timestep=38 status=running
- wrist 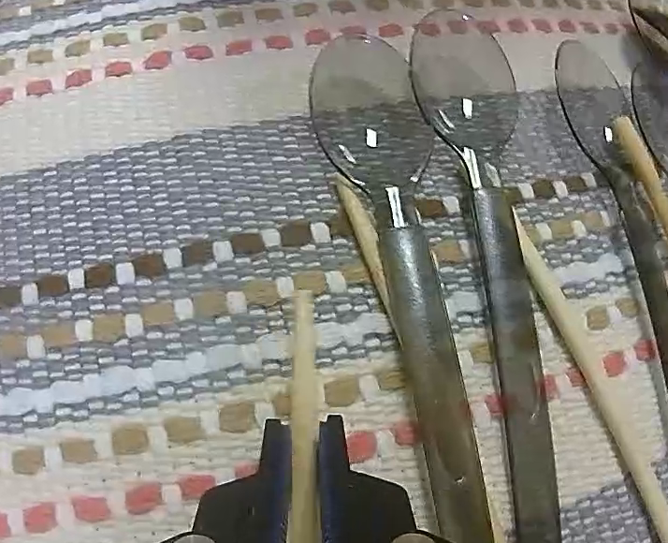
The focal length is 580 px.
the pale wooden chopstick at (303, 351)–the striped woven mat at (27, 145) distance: 10.3 centimetres
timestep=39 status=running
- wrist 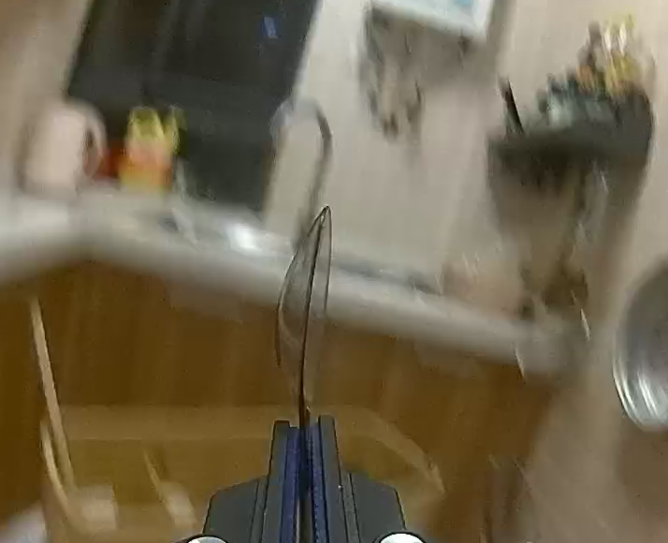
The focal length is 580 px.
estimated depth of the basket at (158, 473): 25.2 centimetres
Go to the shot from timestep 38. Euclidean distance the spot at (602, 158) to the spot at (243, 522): 16.5 centimetres
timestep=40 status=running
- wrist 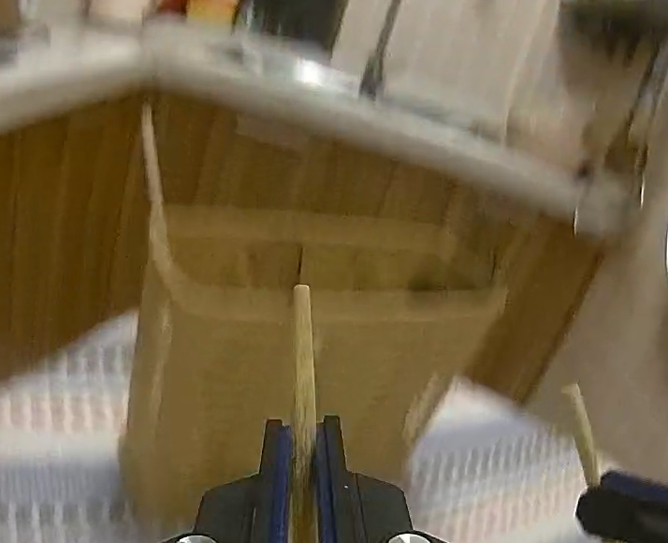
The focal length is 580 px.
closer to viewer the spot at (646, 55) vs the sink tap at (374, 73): the spot at (646, 55)
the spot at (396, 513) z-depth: 9.0 centimetres
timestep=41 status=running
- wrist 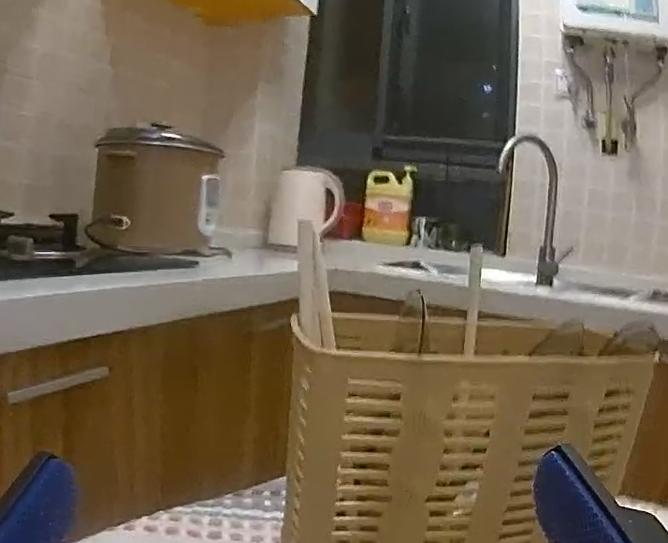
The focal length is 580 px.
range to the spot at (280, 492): 38.6 centimetres
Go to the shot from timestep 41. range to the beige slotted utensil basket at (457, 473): 25.0 centimetres
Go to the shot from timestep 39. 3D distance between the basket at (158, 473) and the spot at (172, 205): 144.4 centimetres
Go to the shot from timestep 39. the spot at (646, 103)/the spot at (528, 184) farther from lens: the spot at (528, 184)
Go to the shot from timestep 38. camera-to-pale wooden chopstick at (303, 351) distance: 14.0 centimetres
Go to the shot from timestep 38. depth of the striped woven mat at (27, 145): 15.3 centimetres
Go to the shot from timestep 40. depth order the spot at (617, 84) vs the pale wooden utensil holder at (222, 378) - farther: the spot at (617, 84)
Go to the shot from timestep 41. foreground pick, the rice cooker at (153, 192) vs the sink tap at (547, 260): the rice cooker
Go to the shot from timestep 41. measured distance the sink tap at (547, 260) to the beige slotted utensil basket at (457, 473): 129.2 centimetres
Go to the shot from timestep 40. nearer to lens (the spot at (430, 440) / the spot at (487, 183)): the spot at (430, 440)
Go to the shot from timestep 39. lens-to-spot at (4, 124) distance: 131.0 centimetres
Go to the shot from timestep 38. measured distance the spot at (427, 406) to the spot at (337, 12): 13.7 centimetres
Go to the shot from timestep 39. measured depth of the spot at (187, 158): 165.9 centimetres
